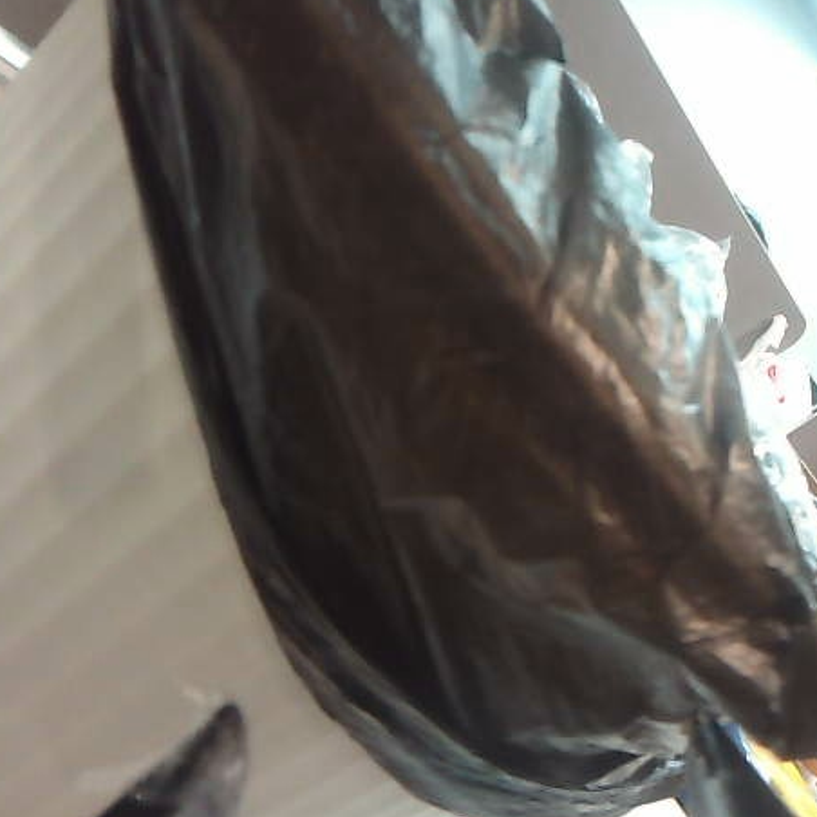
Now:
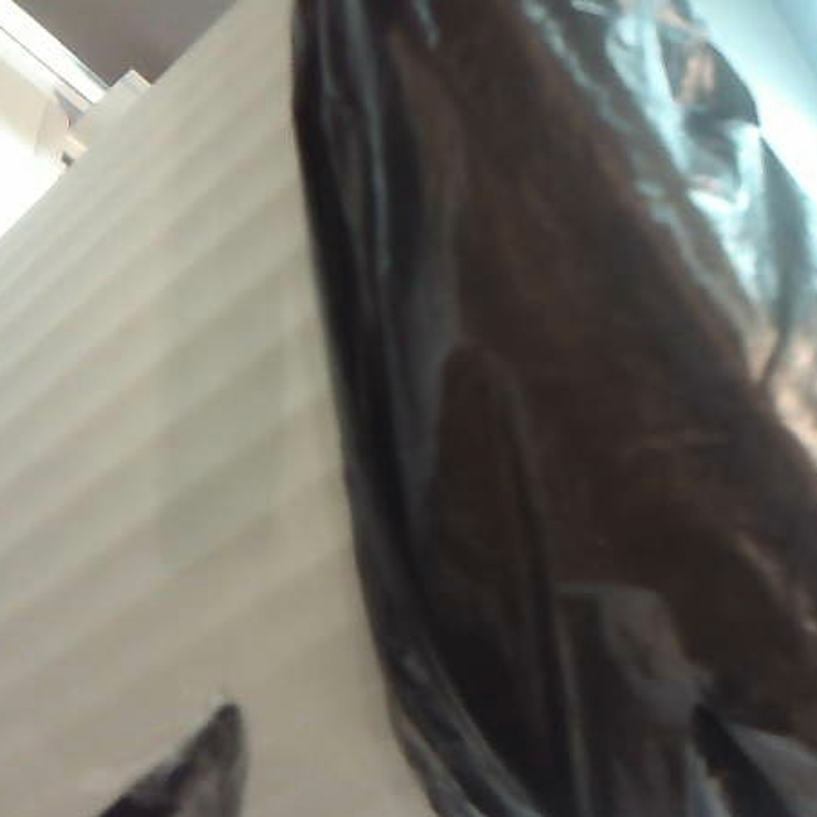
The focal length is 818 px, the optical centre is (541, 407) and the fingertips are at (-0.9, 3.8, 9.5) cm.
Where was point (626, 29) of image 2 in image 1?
out of view
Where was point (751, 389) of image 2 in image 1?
[527, 310]
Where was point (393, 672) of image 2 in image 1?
[264, 593]
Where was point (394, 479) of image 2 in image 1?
[235, 420]
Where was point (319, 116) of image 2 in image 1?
[134, 87]
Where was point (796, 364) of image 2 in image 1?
[572, 284]
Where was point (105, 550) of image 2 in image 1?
[10, 506]
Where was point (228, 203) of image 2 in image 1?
[81, 174]
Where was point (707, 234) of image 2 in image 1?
[483, 171]
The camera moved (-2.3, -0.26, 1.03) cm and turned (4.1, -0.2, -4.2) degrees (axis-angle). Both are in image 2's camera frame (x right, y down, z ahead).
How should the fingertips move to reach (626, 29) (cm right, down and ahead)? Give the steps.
In image 1: out of view, so can't triangulate
Estimated depth ≈ 9.6 cm
Right of the camera = (x - centre x) × depth / focal length = (626 - 541) × 9.6 / 818 = 1.0 cm
Down from the camera = (y - centre y) × depth / focal length = (29 - 407) × 9.6 / 818 = -4.4 cm
Offset = (right, down, depth) - fingertips = (1.0, -4.4, 9.6) - (-0.9, 3.8, 9.5) = (1.9, -8.2, 0.1) cm
Between the fingers? no
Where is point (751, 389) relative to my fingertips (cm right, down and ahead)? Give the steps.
In image 1: (527, 310)
Lens distortion: small
With the camera's turn undone = (527, 310) rotated by (-4.1, 0.2, 4.2) degrees = (535, 368)
Parallax in x = 535 - 751 = -216 px
Pixels from centre = 535 - 541 = -6 px
Depth = (focal length × move right - pixels from centre × move ahead) / parallax = (818 × (-2.3) - (-6) × 1.03) / (-216) = (-1881.4 - (-6.18)) / (-216) = -1875.22 / (-216) = 8.7 cm
Right of the camera = (x - centre x) × depth / focal length = (751 - 541) × 8.7 / 818 = 2.2 cm
Down from the camera = (y - centre y) × depth / focal length = (389 - 407) × 8.7 / 818 = -0.2 cm
Offset = (right, down, depth) - fingertips = (2.2, -0.2, 8.7) - (-0.9, 3.8, 9.5) = (3.1, -4.0, -0.8) cm
Between the fingers? no
